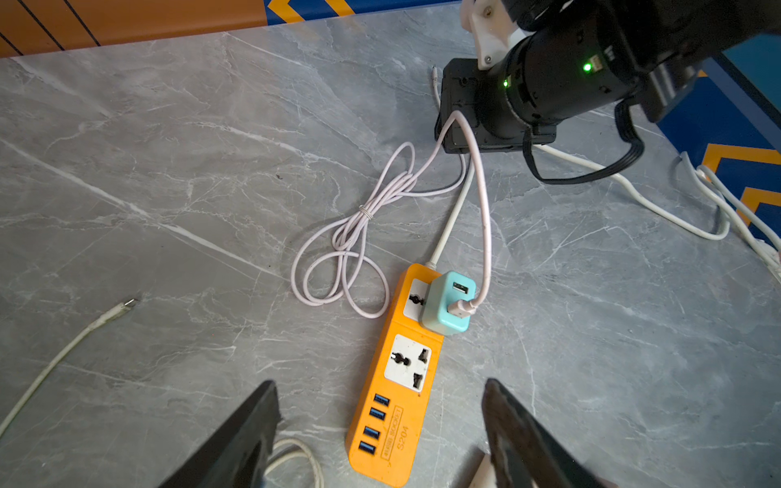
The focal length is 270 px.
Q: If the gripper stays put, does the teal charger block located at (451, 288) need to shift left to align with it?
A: Yes.
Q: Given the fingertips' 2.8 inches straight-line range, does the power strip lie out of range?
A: Yes.
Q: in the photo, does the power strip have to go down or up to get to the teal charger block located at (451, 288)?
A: Up.
